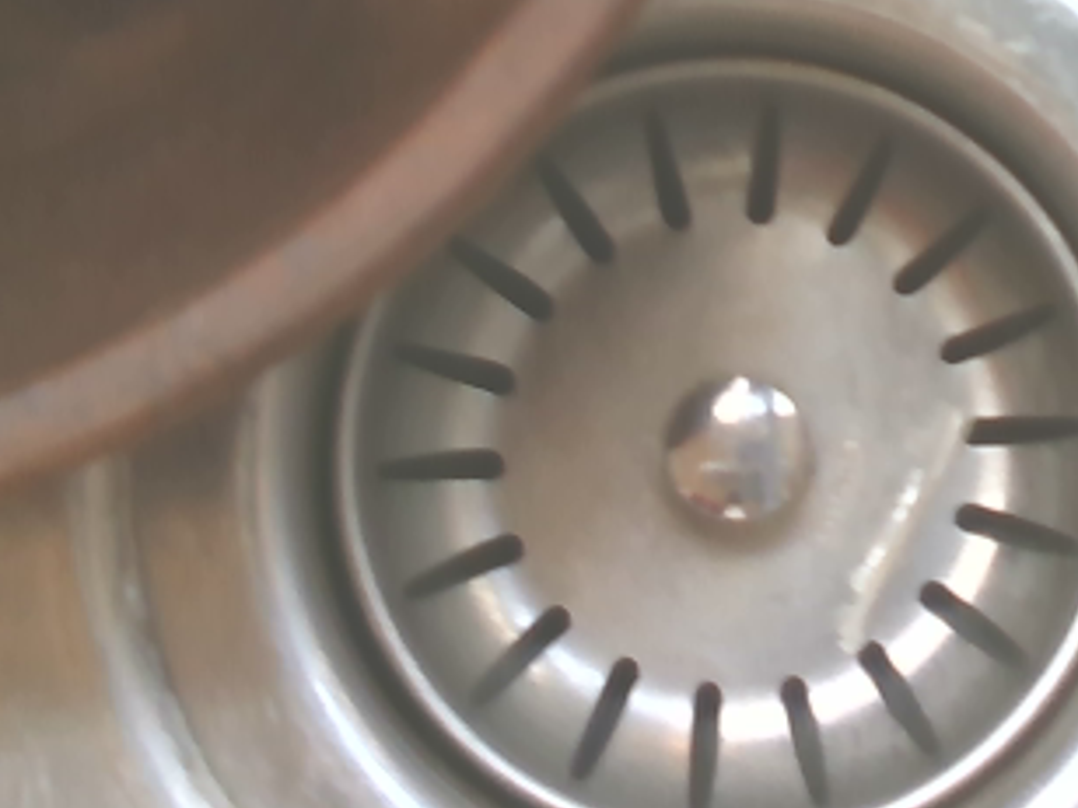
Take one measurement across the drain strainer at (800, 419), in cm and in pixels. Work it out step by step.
Real span ≈ 7.7 cm
Edge pixels: (466, 754), (1023, 198)
Span in the image = √((1023 − 466)² + (754 − 198)²) = 787 px
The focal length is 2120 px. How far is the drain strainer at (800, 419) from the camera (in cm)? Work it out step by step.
Depth = focal length × real span ÷ span in the image = 2120 × 7.7 ÷ 787 = 20.7 cm
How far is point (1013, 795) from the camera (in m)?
0.20
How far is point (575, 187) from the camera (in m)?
0.22
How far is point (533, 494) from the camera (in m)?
0.22
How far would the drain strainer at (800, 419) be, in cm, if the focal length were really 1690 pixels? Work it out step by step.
Depth = focal length × real span ÷ span in the image = 1690 × 7.7 ÷ 787 = 16.5 cm
